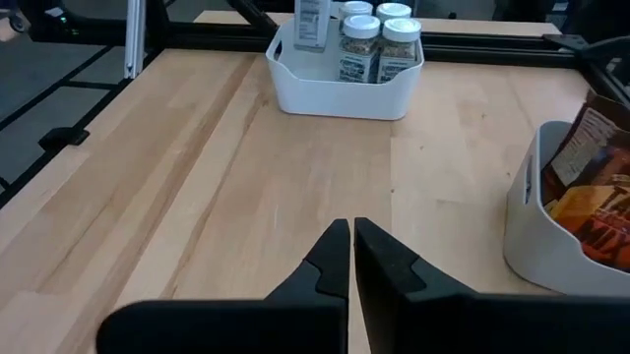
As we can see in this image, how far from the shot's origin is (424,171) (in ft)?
1.207

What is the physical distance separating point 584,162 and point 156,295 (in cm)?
37.0

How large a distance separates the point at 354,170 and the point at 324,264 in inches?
11.96

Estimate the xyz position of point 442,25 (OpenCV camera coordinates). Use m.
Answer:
(0.252, -0.308, 0.633)

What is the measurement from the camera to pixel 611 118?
0.242 meters

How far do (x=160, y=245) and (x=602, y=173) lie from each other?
0.376 m

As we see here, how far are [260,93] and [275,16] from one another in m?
0.301

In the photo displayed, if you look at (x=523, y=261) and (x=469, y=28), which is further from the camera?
(x=469, y=28)

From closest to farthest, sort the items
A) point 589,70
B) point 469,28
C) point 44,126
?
point 589,70 → point 469,28 → point 44,126

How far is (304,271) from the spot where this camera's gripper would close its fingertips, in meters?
0.043

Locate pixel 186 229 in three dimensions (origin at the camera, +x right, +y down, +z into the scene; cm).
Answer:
(-13.1, 5.1, 31.9)

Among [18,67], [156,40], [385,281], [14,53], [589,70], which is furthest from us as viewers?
[14,53]

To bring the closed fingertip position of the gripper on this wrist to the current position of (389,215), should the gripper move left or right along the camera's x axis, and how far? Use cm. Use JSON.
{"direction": "right", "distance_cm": 6.4}

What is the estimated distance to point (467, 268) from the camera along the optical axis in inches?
11.19

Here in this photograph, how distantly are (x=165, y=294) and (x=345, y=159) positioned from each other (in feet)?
0.765

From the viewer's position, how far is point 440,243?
0.993 ft

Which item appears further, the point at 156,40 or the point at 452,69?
the point at 156,40

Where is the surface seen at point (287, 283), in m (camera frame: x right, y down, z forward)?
(-0.006, 0.021, 0.064)

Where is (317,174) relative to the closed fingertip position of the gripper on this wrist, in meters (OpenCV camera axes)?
(-0.010, -0.023, 0.259)

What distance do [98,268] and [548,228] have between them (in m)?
0.377

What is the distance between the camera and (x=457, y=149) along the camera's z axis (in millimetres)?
391

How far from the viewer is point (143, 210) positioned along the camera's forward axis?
13.27 inches

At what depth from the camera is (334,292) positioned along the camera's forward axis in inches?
2.37

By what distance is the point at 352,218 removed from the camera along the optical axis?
325 mm

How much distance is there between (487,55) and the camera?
52.6 cm

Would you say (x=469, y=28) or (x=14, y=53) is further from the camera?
(x=14, y=53)

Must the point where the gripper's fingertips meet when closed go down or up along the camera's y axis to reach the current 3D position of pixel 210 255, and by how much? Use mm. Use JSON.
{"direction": "down", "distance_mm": 54}
